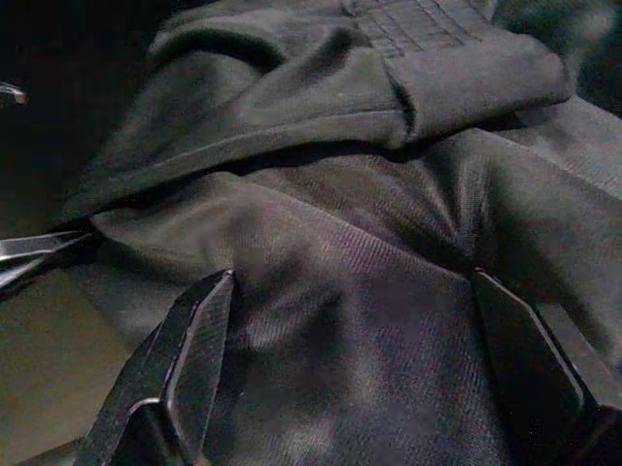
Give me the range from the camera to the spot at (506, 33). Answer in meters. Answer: Around 0.127 m.
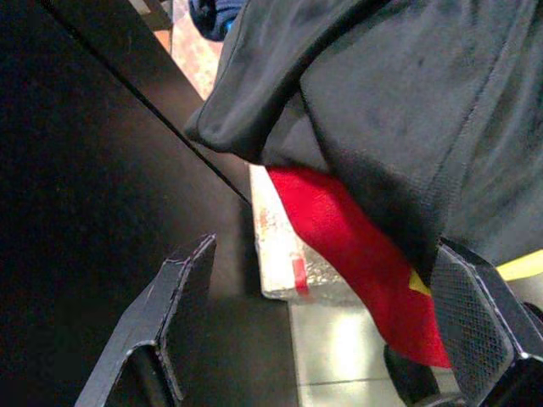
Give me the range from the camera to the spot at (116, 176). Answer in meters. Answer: Around 0.247 m.
